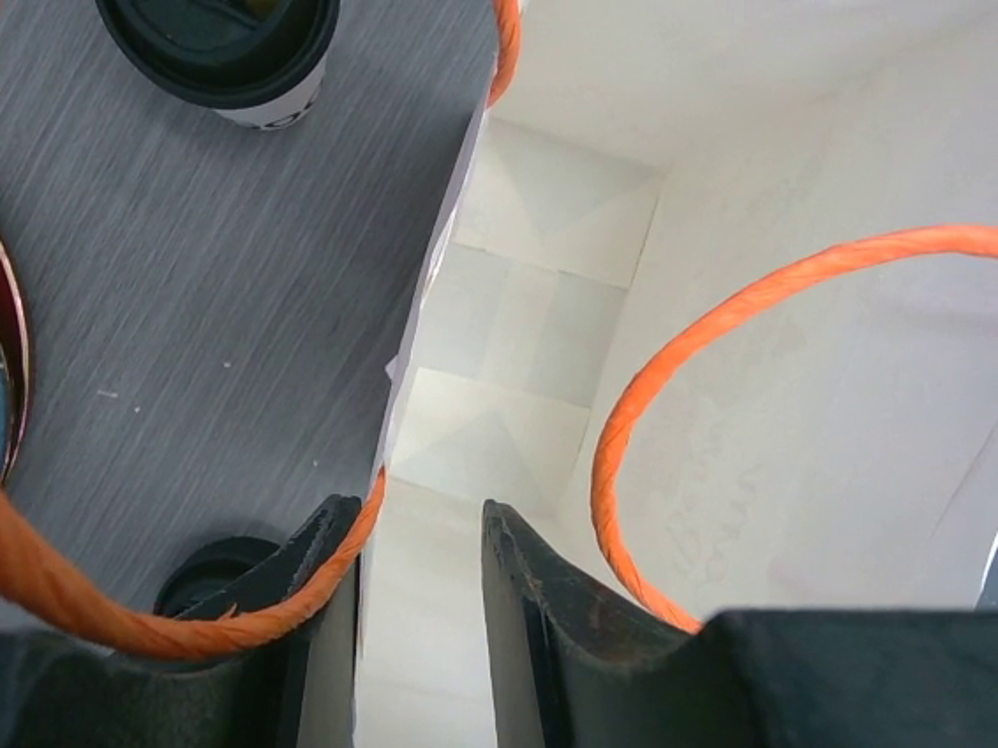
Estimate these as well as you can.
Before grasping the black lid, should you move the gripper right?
Nope.
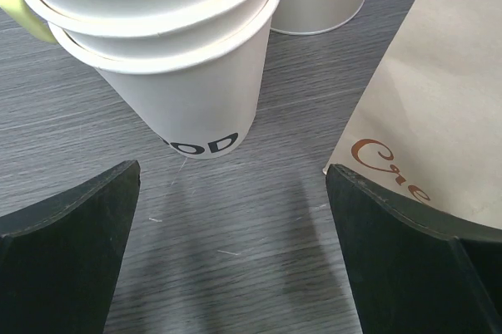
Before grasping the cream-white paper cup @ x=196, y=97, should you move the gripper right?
Nope.
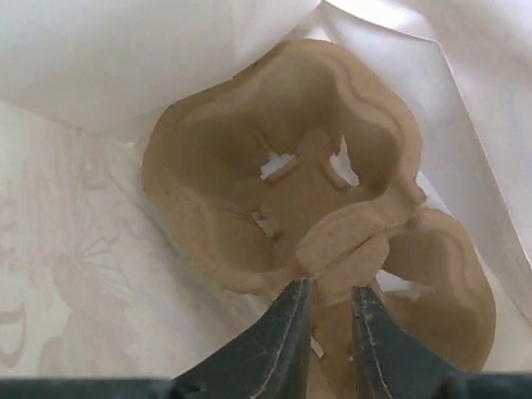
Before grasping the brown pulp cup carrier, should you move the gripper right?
Nope.
